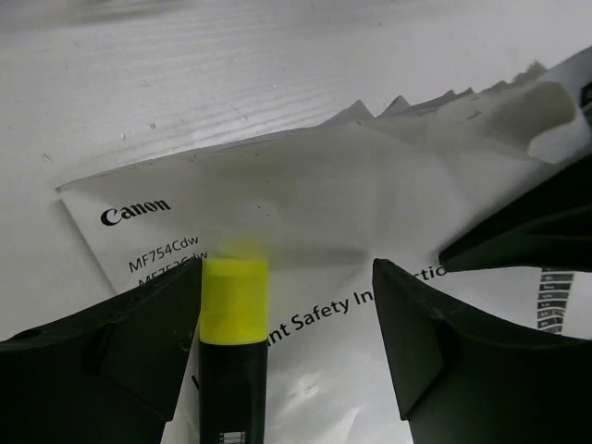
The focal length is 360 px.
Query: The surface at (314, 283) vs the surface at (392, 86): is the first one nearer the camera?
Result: yes
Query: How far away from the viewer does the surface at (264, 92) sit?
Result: 7.3 inches
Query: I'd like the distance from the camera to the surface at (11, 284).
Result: 5.4 inches
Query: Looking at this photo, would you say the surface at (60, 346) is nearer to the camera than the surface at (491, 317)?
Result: yes
